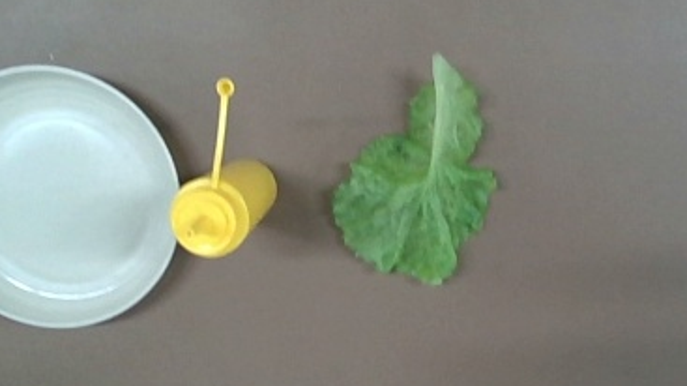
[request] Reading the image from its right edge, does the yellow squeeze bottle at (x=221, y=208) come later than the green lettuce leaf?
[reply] Yes
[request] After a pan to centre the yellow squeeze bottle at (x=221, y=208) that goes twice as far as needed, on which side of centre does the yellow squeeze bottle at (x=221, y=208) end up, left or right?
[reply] Right
